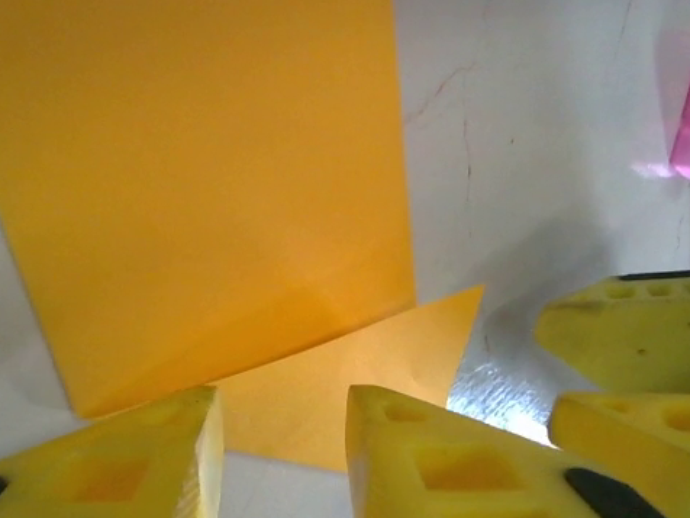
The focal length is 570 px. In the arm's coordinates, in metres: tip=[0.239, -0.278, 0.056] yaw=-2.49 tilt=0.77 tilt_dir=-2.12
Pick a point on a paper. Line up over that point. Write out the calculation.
Paper: pixel (174, 145)
Spot straight below the gripper: (156, 337)
Gap right in the image ≈ 0.006 m
Gap up in the image ≈ 0.042 m
Image right, in the arm's axes = (cos(yaw), sin(yaw)) = (cos(-2.49), sin(-2.49)) = (-0.795, -0.606)
Image up, in the arm's axes = (-sin(yaw), cos(yaw)) = (0.606, -0.795)
Move = gap right · image right + gap up · image up = 0.006 · (-0.795, -0.606) + 0.042 · (0.606, -0.795) = (0.021, -0.037) m
New position = tip + move = (0.239, -0.278) + (0.021, -0.037) = (0.260, -0.315) m
Distance to move = √(0.021² + (-0.037)²) = 0.043 m
Lined up to begin with (within 0.02 m)? 0.043 ≥ 0.02, so no
